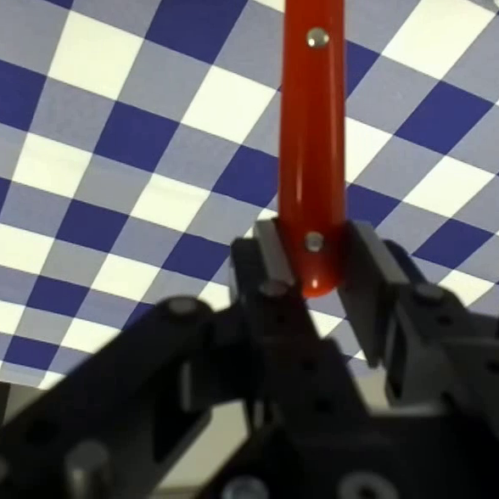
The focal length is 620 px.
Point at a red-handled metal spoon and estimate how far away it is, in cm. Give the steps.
Position in the image: (314, 109)
Opposite edges: (280, 93), (344, 93)
Size in the image = 344 − 280 = 64 px
Physical size ≈ 1.6 cm
Depth = focal length × physical size ÷ size in the image = 620 × 1.6 ÷ 64 = 15.5 cm
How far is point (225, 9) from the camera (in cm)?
31.9
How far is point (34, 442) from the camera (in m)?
0.088
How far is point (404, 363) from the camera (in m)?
0.126
